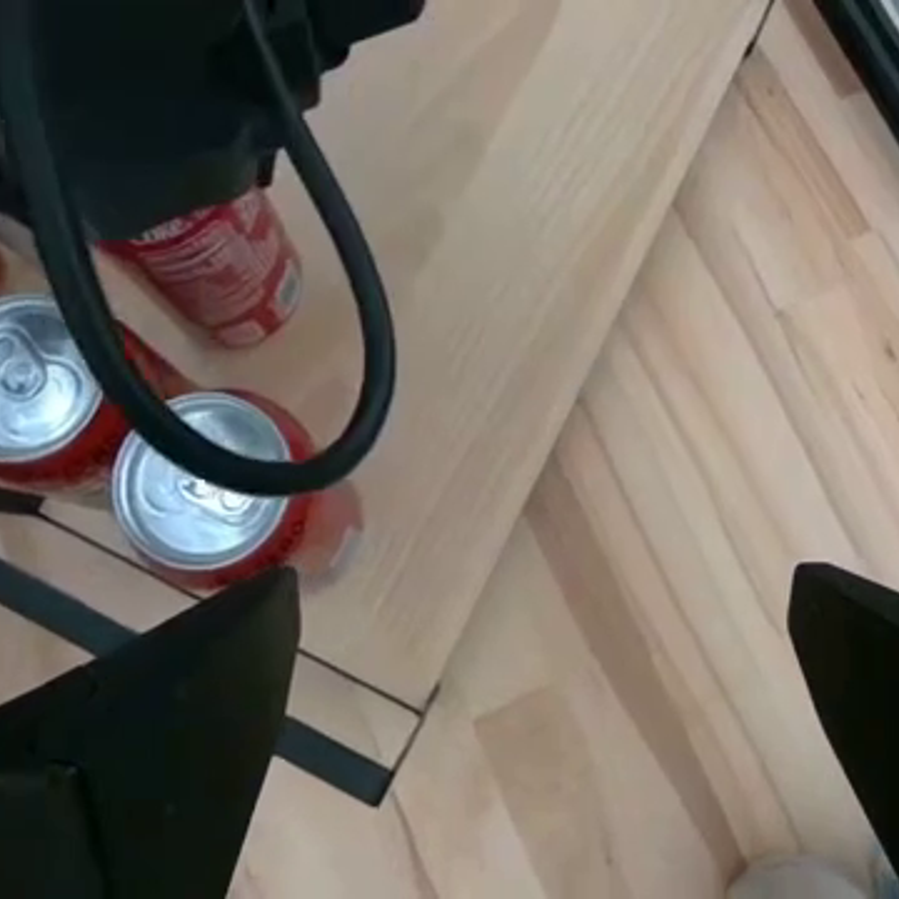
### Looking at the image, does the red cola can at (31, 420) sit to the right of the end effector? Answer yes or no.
no

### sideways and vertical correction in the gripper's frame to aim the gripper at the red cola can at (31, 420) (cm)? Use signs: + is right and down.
-14.9, 2.2

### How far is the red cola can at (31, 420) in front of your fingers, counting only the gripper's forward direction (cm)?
14.2

